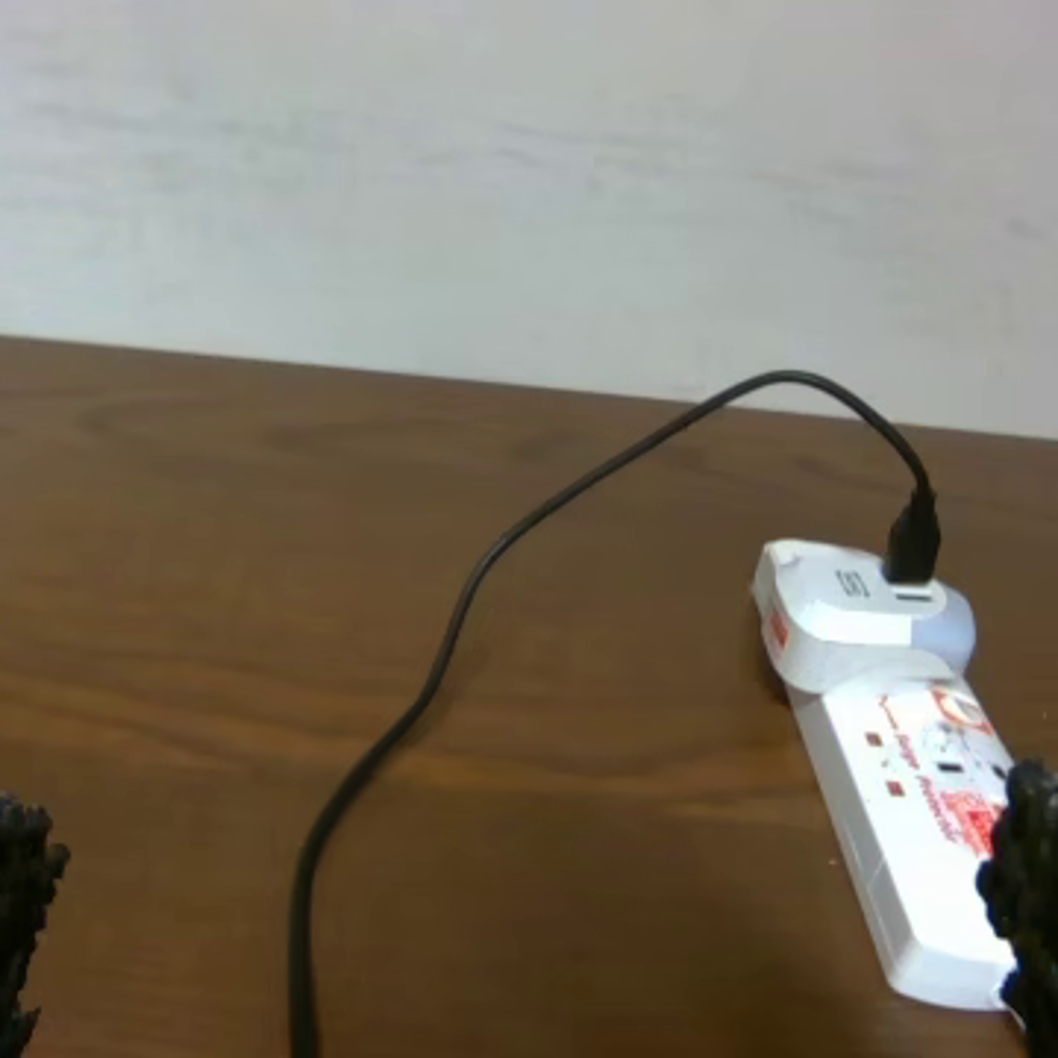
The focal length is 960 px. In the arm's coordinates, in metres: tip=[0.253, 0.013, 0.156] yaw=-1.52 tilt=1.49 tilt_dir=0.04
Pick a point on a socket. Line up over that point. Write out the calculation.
Socket: pixel (897, 809)
Spot straight below the gripper: below the image
Offset right in the image ≈ 0.136 m
Offset up in the image ≈ 0.148 m
Image right, in the arm's axes = (cos(yaw), sin(yaw)) = (cos(-1.52), sin(-1.52)) = (0.051, -0.999)
Image up, in the arm's axes = (-sin(yaw), cos(yaw)) = (0.999, 0.051)
Move = offset right * image right + offset up * image up = 0.136 * (0.051, -0.999) + 0.148 * (0.999, 0.051) = (0.155, -0.128) m
New position = tip + move = (0.253, 0.013) + (0.155, -0.128) = (0.408, -0.115) m
Length of the move = sqrt(0.155^2 + (-0.128)^2) = 0.201 m
Lined up before moving (within 0.02 m)? 0.201 >= 0.02, so no
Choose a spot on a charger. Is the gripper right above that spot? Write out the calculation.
Charger: pixel (912, 542)
Spot straight below the gripper: below the image
Offset right in the image ≈ 0.158 m
Offset up in the image ≈ 0.231 m
Image right, in the arm's axes = (cos(yaw), sin(yaw)) = (cos(-1.52), sin(-1.52)) = (0.051, -0.999)
Image up, in the arm's axes = (-sin(yaw), cos(yaw)) = (0.999, 0.051)
Move = offset right * image right + offset up * image up = 0.158 * (0.051, -0.999) + 0.231 * (0.999, 0.051) = (0.239, -0.146) m
New position = tip + move = (0.253, 0.013) + (0.239, -0.146) = (0.492, -0.133) m
Length of the move = sqrt(0.239^2 + (-0.146)^2) = 0.280 m
Lined up (within 0.02 m)? 0.280 >= 0.02, so no
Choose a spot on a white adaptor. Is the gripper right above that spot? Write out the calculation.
White adaptor: pixel (850, 598)
Spot straight below the gripper: below the image
Offset right in the image ≈ 0.133 m
Offset up in the image ≈ 0.214 m
Image right, in the arm's axes = (cos(yaw), sin(yaw)) = (cos(-1.52), sin(-1.52)) = (0.051, -0.999)
Image up, in the arm's axes = (-sin(yaw), cos(yaw)) = (0.999, 0.051)
Move = offset right * image right + offset up * image up = 0.133 * (0.051, -0.999) + 0.214 * (0.999, 0.051) = (0.221, -0.122) m
New position = tip + move = (0.253, 0.013) + (0.221, -0.122) = (0.474, -0.109) m
Length of the move = sqrt(0.221^2 + (-0.122)^2) = 0.252 m
Lined up (within 0.02 m)? 0.252 >= 0.02, so no
